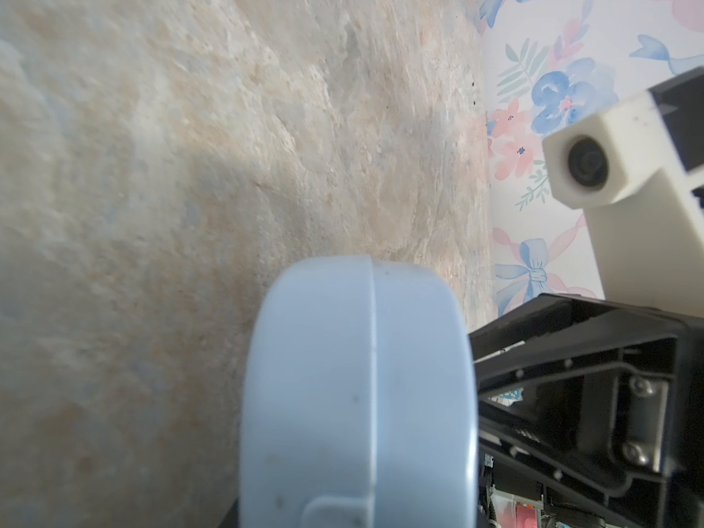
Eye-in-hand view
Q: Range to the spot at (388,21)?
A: Approx. 0.230 m
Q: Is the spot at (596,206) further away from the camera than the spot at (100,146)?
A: Yes
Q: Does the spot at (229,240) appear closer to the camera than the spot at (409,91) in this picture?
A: Yes
